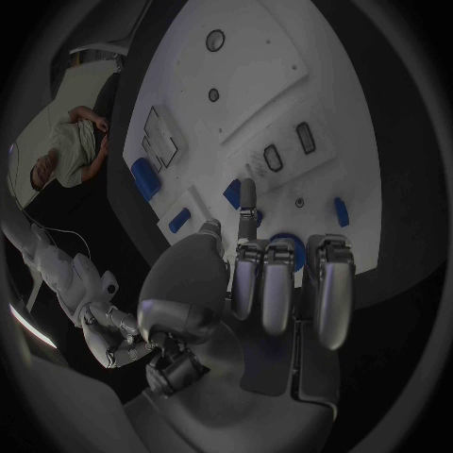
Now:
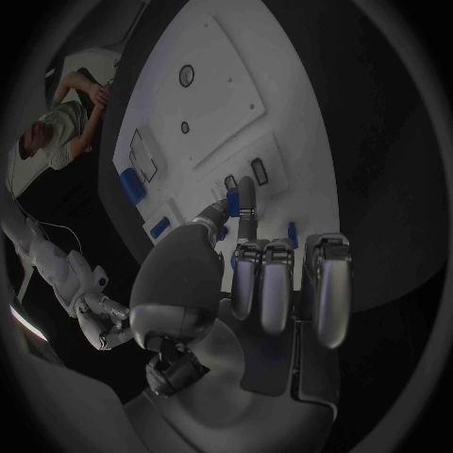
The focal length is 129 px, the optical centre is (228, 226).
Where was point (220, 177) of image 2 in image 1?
[258, 149]
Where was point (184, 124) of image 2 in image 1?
[213, 91]
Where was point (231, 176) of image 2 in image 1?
[272, 146]
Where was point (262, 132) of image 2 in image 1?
[305, 96]
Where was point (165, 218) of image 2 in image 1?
[185, 209]
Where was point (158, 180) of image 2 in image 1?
[176, 166]
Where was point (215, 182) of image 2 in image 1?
[252, 155]
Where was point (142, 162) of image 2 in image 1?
[157, 146]
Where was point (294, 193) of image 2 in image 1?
[340, 164]
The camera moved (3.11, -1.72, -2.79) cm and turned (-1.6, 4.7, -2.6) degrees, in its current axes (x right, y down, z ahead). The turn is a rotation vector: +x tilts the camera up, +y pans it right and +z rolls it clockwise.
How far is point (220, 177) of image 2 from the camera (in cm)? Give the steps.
In image 1: (258, 149)
Lens distortion: too large to triangulate
Estimated depth ≈ 14.1 cm
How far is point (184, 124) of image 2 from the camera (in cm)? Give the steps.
In image 1: (213, 91)
Lens distortion: too large to triangulate
Estimated depth ≈ 12.4 cm
